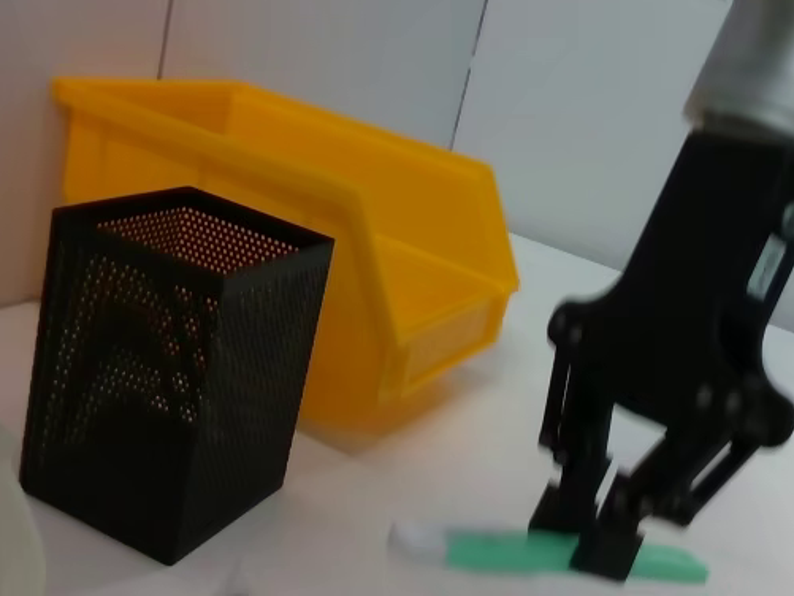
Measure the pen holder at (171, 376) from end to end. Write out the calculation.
Real size ≈ 13.7 cm
Edges: (127, 545), (201, 191)
Apparent size = √((201 - 127)² + (545 - 191)²) = 362 px
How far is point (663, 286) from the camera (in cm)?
29.8
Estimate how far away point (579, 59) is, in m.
0.888
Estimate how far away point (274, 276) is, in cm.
34.2
